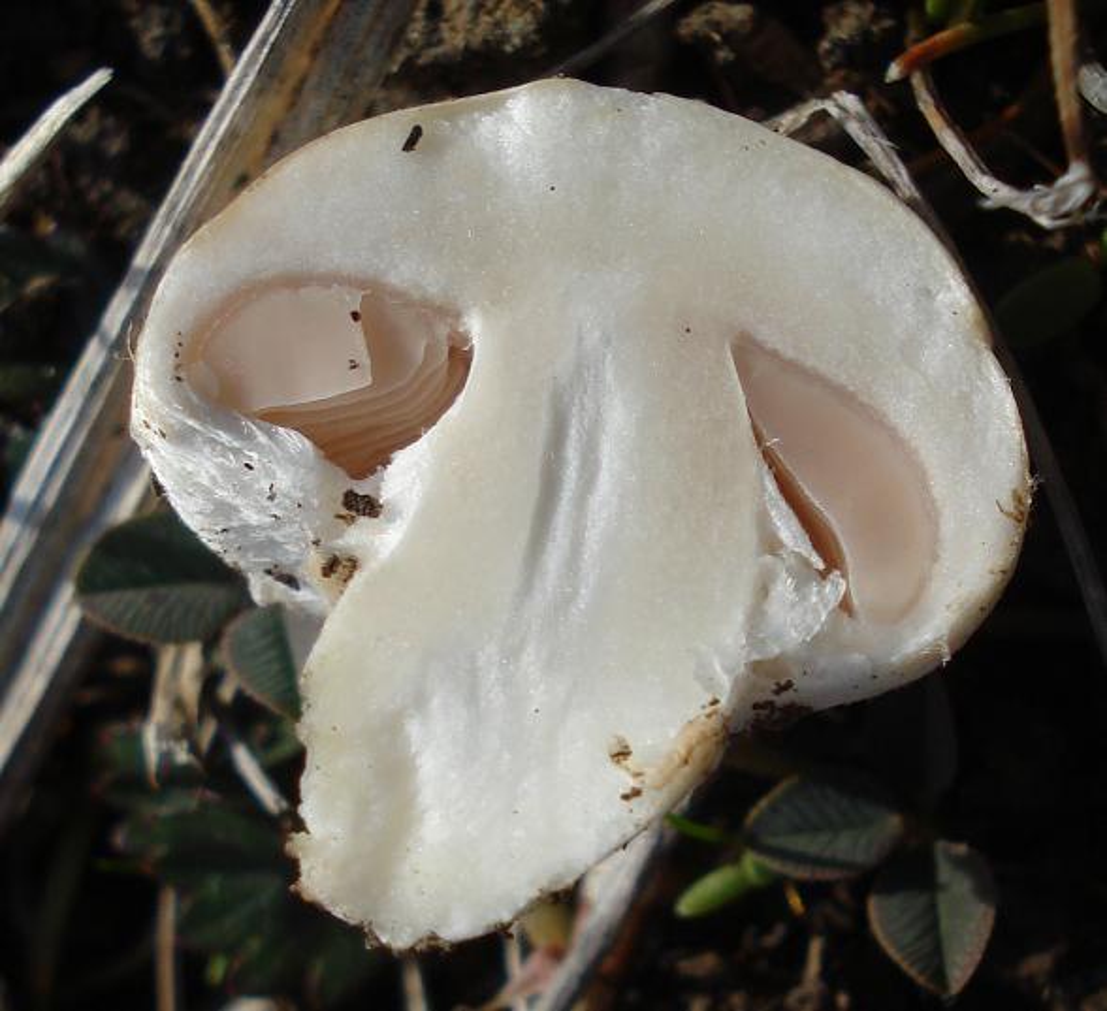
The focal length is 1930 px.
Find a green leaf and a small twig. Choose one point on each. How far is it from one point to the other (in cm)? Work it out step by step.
Green leaf: at (157, 582), depth ≈ 12.6 cm
Small twig: at (998, 192), depth ≈ 10.8 cm
Difference in the image plane ≈ 5.5 cm
Depth difference = 12.6 - 10.8 = 1.8 cm
Distance = √(difference in the image plane² + depth difference²) = √(5.5² + 1.8²) = 5.8 cm
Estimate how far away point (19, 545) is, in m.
0.129
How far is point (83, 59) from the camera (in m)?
0.133
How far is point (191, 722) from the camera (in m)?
0.135
